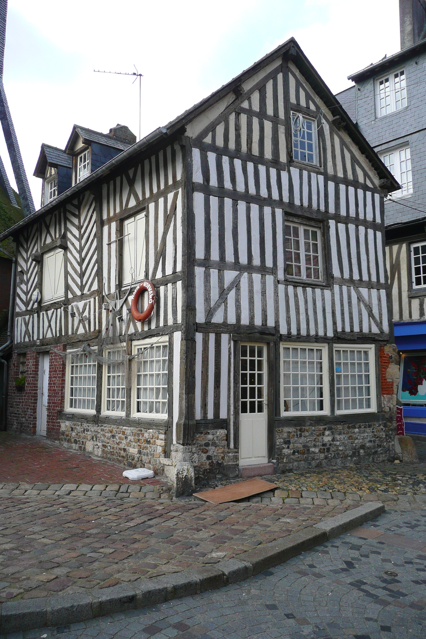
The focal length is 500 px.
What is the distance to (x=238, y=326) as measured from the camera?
8.16 meters

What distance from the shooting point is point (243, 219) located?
846cm

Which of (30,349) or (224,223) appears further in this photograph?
(30,349)

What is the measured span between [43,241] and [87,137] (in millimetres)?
2857

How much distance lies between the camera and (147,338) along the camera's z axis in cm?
855

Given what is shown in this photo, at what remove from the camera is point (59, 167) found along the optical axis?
1263cm

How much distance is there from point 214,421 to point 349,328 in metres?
3.64

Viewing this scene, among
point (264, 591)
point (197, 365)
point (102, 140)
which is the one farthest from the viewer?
point (102, 140)

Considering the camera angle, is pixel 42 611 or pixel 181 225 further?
pixel 181 225

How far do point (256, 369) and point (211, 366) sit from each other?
42.2 inches

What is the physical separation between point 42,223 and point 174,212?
19.6ft

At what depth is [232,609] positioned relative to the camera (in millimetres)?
3656

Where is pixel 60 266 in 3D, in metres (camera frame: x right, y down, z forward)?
(-3.60, -1.23, 11.84)

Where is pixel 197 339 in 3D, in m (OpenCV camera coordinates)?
(-0.23, 0.30, 7.65)

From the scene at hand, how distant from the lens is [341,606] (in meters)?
3.73

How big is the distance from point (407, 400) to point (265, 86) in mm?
9658

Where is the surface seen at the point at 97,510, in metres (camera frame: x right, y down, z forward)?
(-1.42, 2.33, 6.15)

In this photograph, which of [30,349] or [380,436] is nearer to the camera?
[380,436]

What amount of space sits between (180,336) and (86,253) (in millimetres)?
4173

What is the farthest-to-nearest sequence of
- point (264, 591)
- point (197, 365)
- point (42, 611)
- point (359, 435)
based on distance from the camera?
1. point (359, 435)
2. point (197, 365)
3. point (264, 591)
4. point (42, 611)

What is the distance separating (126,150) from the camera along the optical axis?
8227 millimetres

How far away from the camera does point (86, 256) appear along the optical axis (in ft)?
35.3

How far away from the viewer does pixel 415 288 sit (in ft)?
45.8
